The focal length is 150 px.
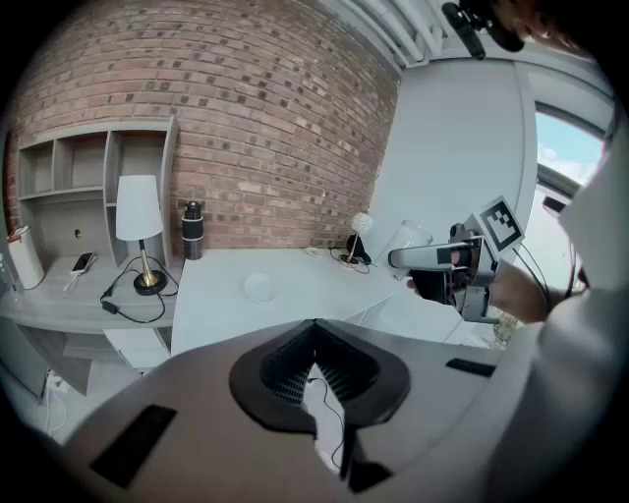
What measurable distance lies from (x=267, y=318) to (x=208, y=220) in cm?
56.4

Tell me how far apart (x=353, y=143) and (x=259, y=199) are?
2.501 feet

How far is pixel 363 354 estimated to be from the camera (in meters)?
0.062

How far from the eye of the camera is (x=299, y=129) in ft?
2.235

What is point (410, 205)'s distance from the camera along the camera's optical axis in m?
1.017

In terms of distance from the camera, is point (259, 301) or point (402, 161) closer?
point (259, 301)

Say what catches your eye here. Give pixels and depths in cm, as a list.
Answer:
- dish [259, 287]: 54.5 cm

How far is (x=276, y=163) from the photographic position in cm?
71.0

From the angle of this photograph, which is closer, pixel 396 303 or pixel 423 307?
pixel 423 307

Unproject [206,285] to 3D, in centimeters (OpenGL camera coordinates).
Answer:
(-38.8, -13.4, -46.8)

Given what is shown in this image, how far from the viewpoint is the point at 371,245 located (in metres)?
1.290

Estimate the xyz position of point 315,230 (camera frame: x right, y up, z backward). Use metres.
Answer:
(0.021, 0.133, -1.054)

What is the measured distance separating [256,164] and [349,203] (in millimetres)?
744

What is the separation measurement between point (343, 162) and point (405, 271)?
97.7 cm

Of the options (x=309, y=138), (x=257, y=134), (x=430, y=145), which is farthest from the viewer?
(x=430, y=145)

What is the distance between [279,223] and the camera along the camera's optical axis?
875 millimetres

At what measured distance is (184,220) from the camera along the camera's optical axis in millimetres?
488

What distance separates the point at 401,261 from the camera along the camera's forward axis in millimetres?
170
